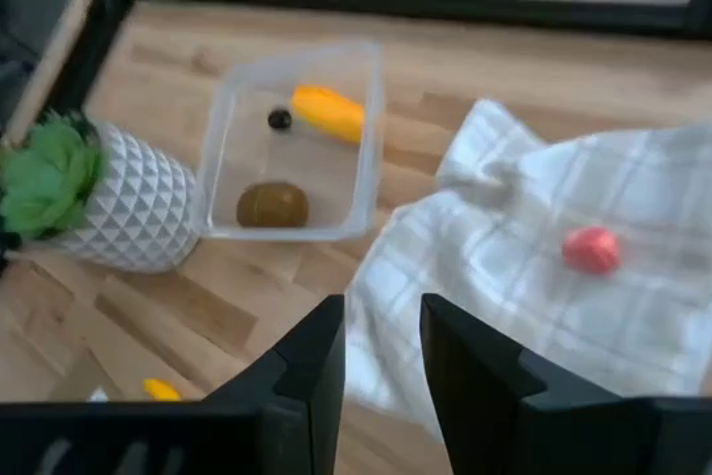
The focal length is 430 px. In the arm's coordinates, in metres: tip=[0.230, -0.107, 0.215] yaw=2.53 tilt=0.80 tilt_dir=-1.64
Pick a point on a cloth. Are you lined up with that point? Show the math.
Cloth: pixel (659, 185)
Spot straight below the gripper: (512, 349)
Gap right in the picture ≈ 0.100 m
Gap up in the picture ≈ 0.092 m
Picture right, in the arm's axes = (cos(yaw), sin(yaw)) = (cos(2.53), sin(2.53)) = (-0.819, 0.574)
Picture up, in the arm's axes = (-sin(yaw), cos(yaw)) = (-0.574, -0.819)
Move = gap right × picture right + gap up × picture up = 0.100 × (-0.819, 0.574) + 0.092 × (-0.574, -0.819) = (-0.135, -0.018) m
Goal = tip + move = (0.230, -0.107) + (-0.135, -0.018) = (0.095, -0.125) m
Length of the move = √((-0.135)² + (-0.018)²) = 0.136 m
Lined up (within 0.02 m)? 0.136 ≥ 0.02, so no
